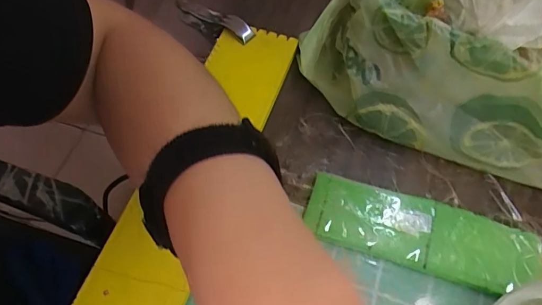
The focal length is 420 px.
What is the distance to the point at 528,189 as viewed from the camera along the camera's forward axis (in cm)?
38.4

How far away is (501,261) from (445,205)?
0.185ft

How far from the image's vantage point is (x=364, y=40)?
0.351 meters

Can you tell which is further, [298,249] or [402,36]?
[402,36]

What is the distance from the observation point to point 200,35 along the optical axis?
1.657 ft

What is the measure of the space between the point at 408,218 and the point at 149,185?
0.227m

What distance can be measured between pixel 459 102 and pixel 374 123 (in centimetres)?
6.8

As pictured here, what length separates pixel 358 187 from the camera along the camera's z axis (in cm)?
36.1

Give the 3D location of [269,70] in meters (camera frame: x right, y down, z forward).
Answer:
(-0.003, -0.095, 0.489)

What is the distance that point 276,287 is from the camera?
167mm

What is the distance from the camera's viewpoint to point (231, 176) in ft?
0.612

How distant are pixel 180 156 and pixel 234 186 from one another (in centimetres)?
3.3

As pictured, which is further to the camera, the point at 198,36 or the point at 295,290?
the point at 198,36

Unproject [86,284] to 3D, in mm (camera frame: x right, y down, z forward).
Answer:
(-146, 104, 316)

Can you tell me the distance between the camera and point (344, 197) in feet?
1.178

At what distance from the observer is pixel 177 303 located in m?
0.309

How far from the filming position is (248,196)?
189 mm

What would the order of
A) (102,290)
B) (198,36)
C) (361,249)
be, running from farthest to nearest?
(198,36)
(361,249)
(102,290)

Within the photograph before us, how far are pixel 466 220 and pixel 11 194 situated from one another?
1.388ft

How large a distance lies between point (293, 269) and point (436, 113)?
0.250 meters

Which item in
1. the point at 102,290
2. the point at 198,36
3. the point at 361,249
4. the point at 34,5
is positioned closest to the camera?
the point at 34,5

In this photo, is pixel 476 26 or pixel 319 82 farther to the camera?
pixel 319 82

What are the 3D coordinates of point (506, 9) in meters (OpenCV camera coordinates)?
(0.174, -0.107, 0.332)
